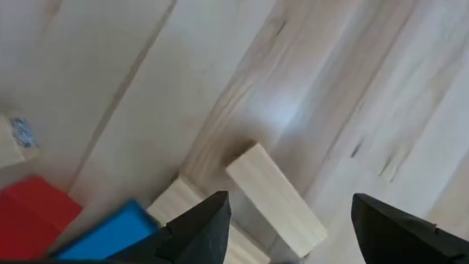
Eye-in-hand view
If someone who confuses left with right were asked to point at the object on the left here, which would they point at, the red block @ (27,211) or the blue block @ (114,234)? The blue block.
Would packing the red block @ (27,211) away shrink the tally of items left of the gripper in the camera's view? Yes.
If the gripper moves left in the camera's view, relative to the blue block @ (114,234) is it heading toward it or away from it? Toward it.
